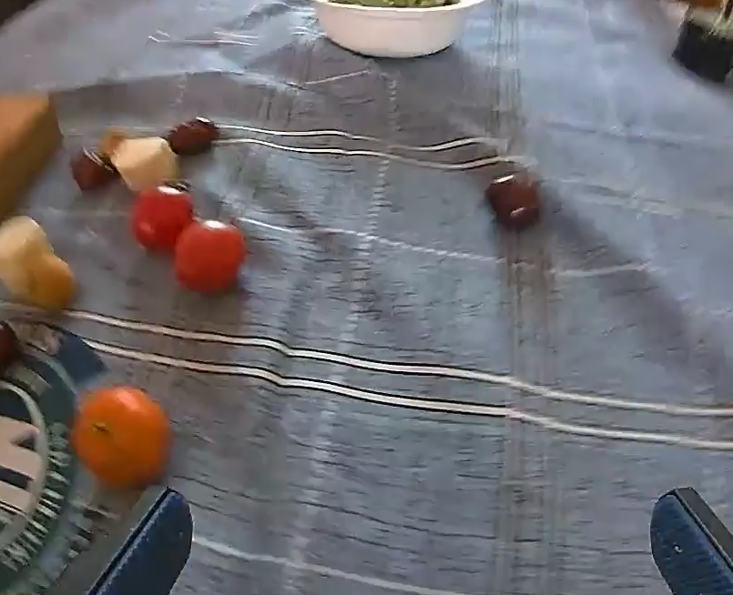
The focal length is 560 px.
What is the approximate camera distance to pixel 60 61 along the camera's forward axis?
0.437 meters

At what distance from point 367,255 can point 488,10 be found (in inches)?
14.01

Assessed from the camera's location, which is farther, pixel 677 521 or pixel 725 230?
pixel 725 230

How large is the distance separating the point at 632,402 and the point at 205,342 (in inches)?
7.19

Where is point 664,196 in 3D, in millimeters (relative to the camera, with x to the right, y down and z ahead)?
(178, -64, 301)

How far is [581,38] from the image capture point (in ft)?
1.481

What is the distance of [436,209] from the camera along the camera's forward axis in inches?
11.41

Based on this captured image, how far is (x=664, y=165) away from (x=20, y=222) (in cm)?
38.1

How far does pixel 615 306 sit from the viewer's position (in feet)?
0.798

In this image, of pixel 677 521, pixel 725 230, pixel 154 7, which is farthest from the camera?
pixel 154 7

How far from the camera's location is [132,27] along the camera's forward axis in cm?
47.0

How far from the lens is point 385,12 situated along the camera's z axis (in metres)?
0.351

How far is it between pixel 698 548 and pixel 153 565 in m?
0.096

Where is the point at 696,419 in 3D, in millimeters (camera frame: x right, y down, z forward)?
(138, 50, 202)

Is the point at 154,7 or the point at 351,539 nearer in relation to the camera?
the point at 351,539

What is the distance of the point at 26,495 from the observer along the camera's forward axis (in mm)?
187

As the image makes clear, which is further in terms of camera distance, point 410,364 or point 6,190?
point 6,190

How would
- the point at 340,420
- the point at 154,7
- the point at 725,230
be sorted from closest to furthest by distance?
the point at 340,420 < the point at 725,230 < the point at 154,7

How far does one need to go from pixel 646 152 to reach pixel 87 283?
1.130ft

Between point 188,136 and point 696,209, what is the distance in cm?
30.8

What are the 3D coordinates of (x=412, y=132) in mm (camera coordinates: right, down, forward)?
(27, -101, 331)

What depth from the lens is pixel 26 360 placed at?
8.99 inches

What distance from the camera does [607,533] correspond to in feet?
0.574
